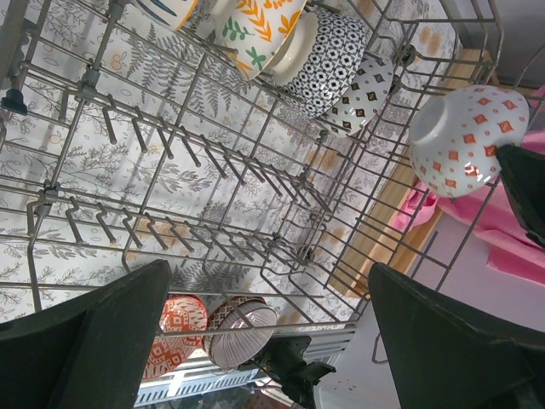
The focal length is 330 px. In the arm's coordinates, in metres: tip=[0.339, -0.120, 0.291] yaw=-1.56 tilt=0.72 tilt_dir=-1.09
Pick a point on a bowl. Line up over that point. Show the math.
Bowl: at (458, 131)
Spot straight below the gripper: (103, 112)
Error right in the picture ≈ 0.233 m
Error up in the picture ≈ -0.002 m
Picture right, in the arm's axes = (cos(yaw), sin(yaw)) = (cos(-1.56), sin(-1.56)) = (0.011, -1.000)
Picture up, in the arm's axes = (-sin(yaw), cos(yaw)) = (1.000, 0.011)
Move = error right × picture right + error up × picture up = 0.233 × (0.011, -1.000) + (-0.002) × (1.000, 0.011) = (0.001, -0.233) m
Goal = tip + move = (0.339, -0.120) + (0.001, -0.233) = (0.340, -0.353) m
Length of the move = √(0.001² + (-0.233)²) = 0.233 m
Lined up already (within 0.02 m)? 0.233 ≥ 0.02, so no
